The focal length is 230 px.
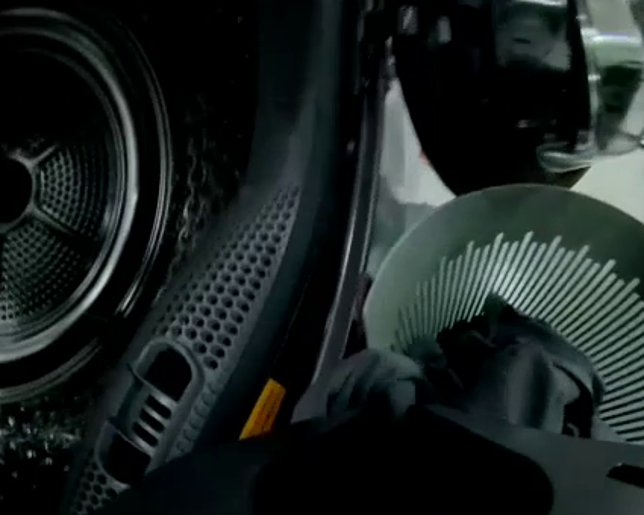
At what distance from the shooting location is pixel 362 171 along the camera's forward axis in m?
0.168

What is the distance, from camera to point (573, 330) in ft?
0.657

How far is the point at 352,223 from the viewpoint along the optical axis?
174 mm

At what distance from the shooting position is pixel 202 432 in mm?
95

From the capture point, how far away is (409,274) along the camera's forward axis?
0.608 feet

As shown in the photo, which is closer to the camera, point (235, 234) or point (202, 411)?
point (202, 411)

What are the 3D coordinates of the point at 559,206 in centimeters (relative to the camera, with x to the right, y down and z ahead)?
(25.0, -6.9, 16.6)

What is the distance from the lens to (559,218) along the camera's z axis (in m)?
0.172

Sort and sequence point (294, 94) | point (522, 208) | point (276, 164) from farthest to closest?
point (522, 208) > point (276, 164) > point (294, 94)

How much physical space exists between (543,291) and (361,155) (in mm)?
320

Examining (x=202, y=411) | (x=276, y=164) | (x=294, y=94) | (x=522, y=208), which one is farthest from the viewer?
(x=522, y=208)

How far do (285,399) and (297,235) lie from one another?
105mm

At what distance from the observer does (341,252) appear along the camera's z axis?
172mm

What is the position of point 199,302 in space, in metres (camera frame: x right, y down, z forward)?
(-0.069, 0.023, 0.126)

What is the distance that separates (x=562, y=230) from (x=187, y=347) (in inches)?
14.27

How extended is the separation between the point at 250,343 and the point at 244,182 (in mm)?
113

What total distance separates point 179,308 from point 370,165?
0.155 metres

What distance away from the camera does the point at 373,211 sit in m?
0.175

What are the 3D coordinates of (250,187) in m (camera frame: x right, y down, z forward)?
(-0.051, -0.049, 0.167)

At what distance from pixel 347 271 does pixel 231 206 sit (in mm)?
95

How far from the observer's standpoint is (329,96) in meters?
0.126

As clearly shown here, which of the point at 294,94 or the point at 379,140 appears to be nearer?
the point at 294,94
